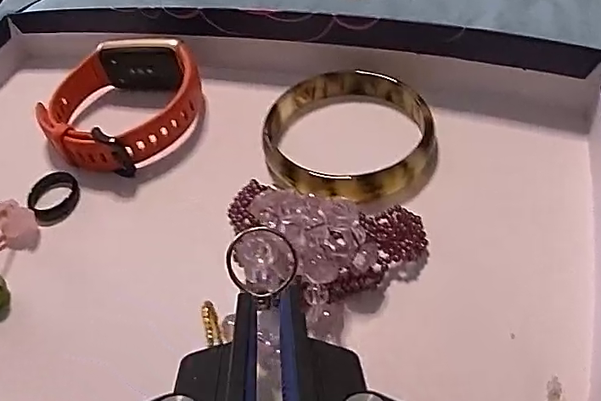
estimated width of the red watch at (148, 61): 6.6 cm
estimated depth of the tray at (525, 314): 13.2 cm
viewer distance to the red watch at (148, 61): 21.7 cm
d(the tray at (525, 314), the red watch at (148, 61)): 17.5 cm
